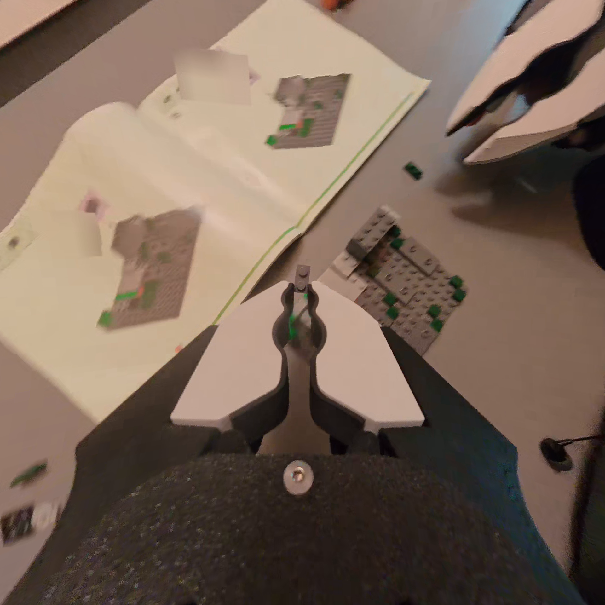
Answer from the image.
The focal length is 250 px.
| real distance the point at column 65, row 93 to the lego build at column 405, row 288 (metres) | 0.328 |
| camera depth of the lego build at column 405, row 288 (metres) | 0.199 |
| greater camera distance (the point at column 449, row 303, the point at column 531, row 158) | point at column 531, row 158 |
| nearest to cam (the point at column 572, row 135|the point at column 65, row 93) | point at column 572, row 135 |
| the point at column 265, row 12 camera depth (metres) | 0.247 |
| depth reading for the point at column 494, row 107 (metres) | 0.197 |
